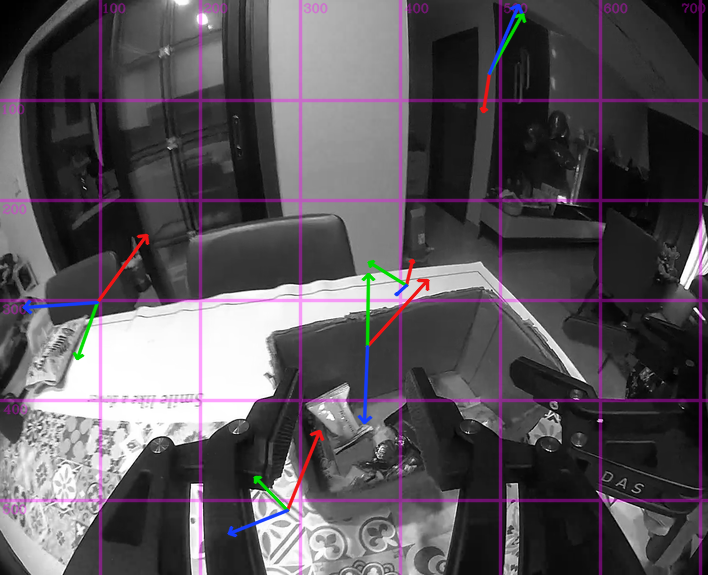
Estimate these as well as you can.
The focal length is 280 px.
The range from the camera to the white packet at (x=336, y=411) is 0.277 m.
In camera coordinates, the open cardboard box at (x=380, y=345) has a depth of 0.283 m.
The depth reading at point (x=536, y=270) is 1.973 m.
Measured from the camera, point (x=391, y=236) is 1.436 m away.
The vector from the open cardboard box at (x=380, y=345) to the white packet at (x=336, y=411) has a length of 0.087 m.
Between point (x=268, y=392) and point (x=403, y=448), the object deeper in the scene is point (x=268, y=392).
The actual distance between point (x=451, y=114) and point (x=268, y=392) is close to 3.184 m.
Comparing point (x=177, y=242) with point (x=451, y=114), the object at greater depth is point (x=451, y=114).
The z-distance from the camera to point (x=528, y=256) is 2.167 m.
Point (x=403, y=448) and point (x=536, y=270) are 2.275 m apart.
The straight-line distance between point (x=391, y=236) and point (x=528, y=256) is 1.563 m.
